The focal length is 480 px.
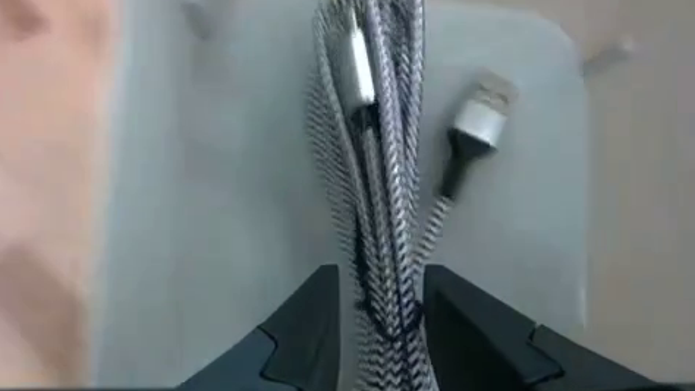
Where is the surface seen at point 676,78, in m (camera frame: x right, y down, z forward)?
(0.103, -0.037, 0.150)

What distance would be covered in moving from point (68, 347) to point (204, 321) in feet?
0.131

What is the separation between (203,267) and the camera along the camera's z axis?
138 mm

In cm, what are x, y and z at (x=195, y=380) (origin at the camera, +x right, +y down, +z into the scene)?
(-1.9, 2.3, 5.9)

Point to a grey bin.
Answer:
(318,169)

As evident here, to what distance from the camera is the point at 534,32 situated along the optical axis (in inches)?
6.28

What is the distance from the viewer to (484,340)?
7.1 centimetres

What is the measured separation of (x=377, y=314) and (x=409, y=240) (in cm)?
1.8

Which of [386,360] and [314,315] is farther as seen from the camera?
[386,360]

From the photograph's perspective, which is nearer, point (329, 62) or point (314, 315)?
point (314, 315)

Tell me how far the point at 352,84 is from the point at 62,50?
3.64 inches

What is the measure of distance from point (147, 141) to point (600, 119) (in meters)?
0.143

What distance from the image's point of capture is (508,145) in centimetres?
15.9

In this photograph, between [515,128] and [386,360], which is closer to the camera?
[386,360]

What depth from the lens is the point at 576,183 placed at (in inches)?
6.36

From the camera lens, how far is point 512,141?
159mm

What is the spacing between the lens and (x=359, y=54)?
0.114 meters

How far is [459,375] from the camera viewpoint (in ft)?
0.269
